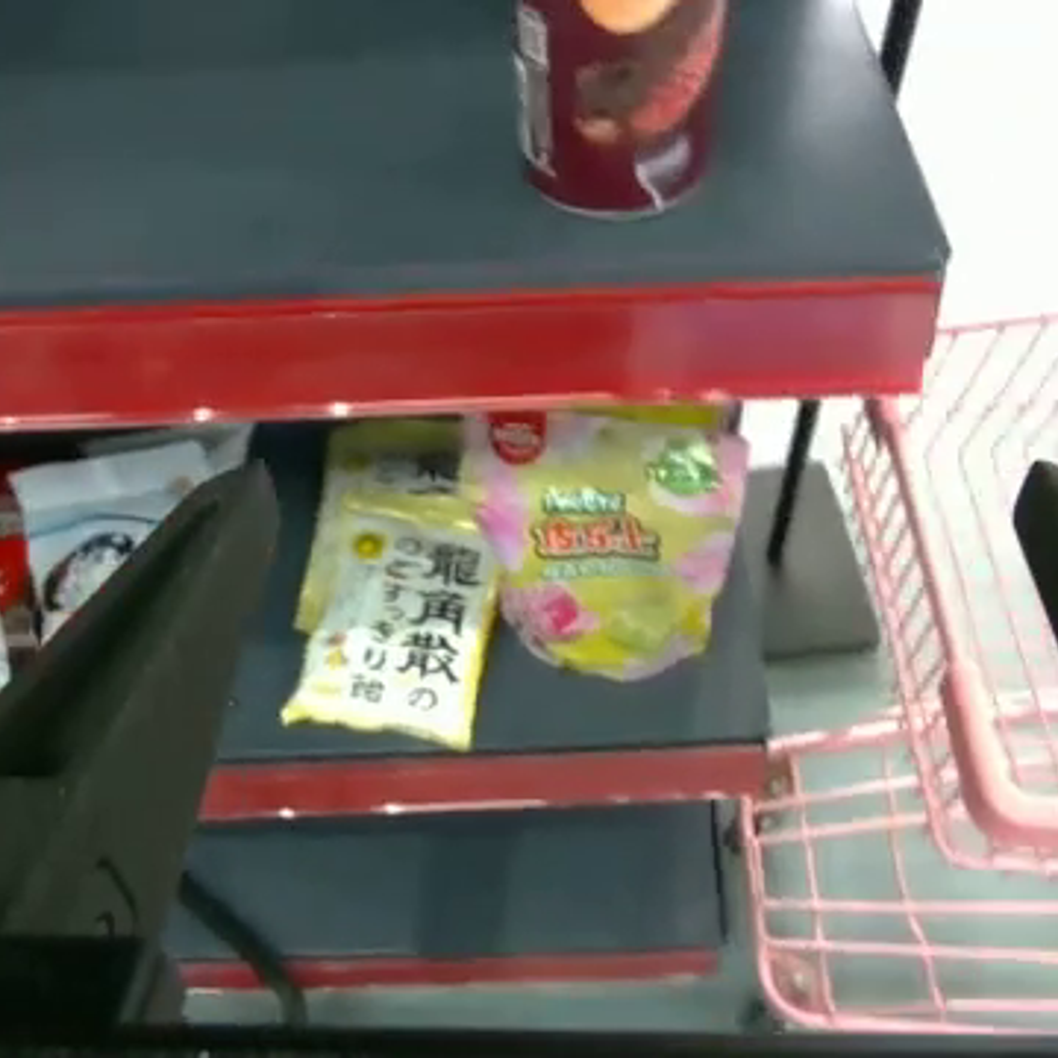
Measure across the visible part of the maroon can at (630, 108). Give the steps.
Actual size: about 5.8 cm
Endpoints: (521, 108), (709, 108)
Size in pixels = 709 - 521 = 188 px
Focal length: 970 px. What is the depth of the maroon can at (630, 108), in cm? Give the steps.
Distance from the camera = focal length * actual size / size in pixels = 970 * 5.8 / 188 = 29.9 cm
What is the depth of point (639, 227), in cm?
31.5
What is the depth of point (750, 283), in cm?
30.6
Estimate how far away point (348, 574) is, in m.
0.701
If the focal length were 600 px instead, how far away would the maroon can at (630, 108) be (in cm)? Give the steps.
Distance from the camera = focal length * actual size / size in pixels = 600 * 5.8 / 188 = 18.5 cm
